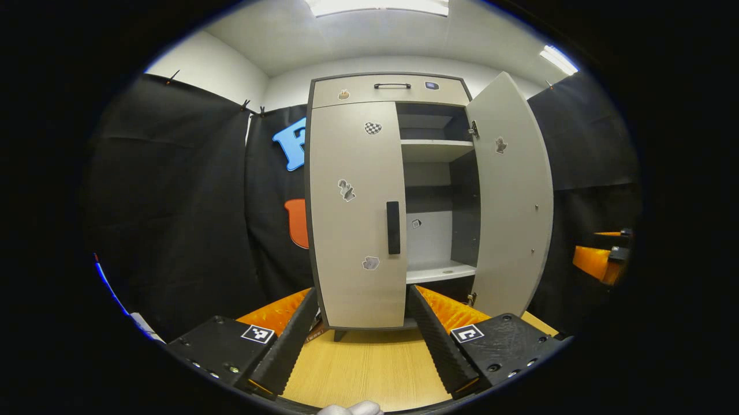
(1) Depth-wise, which is further back, pixel (471,238) or the black handle at (393,227)?
Solution: pixel (471,238)
(2) Verify: pixel (406,153) has smaller depth from the camera than pixel (344,276). Answer yes or no.
Solution: no
(3) How far is the shoe cabinet at (393,89) located from the black handle at (393,227)?
Solution: around 0.459m
(4) What is the depth value of pixel (383,143)?
Solution: around 0.445m
(5) For this photo, is pixel (276,144) or the shoe cabinet at (393,89) closer to the camera?
Solution: the shoe cabinet at (393,89)
(6) How much distance separates the camera from pixel (456,171)?
Solution: around 0.640m
(7) Please estimate how far pixel (456,171) lies from pixel (344,276).
Solution: around 0.579m
